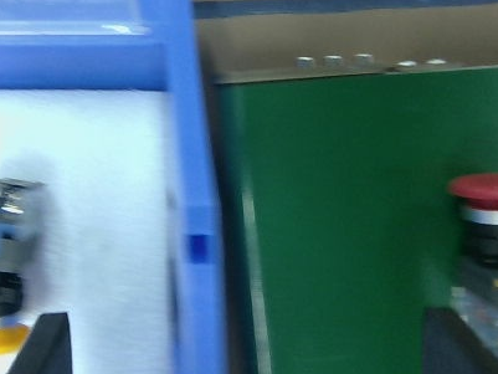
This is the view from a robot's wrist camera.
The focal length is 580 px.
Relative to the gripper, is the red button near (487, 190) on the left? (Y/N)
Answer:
N
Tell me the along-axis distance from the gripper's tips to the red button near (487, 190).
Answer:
10.5 centimetres
